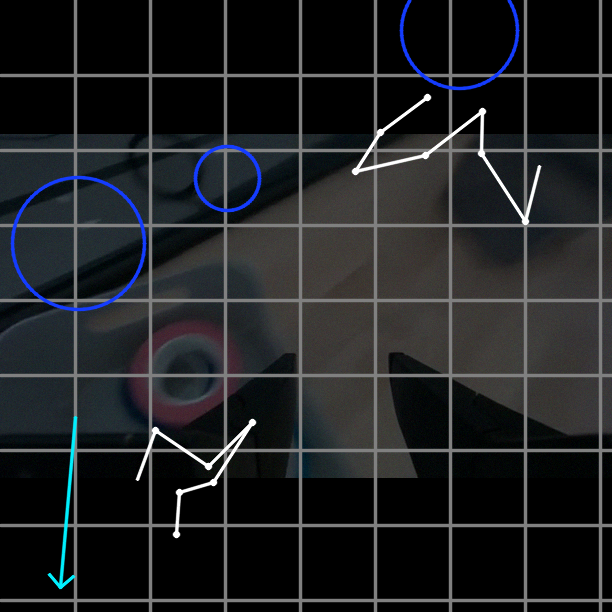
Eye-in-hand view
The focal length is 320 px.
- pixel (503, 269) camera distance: 36 centimetres
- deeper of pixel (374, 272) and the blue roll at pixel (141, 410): Pixel (374, 272)
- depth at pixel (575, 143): 41 centimetres
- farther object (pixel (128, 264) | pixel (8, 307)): Pixel (128, 264)
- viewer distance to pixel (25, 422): 15 centimetres
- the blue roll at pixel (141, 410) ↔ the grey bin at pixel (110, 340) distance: 5 centimetres
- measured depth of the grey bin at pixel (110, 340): 20 centimetres
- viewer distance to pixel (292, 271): 30 centimetres
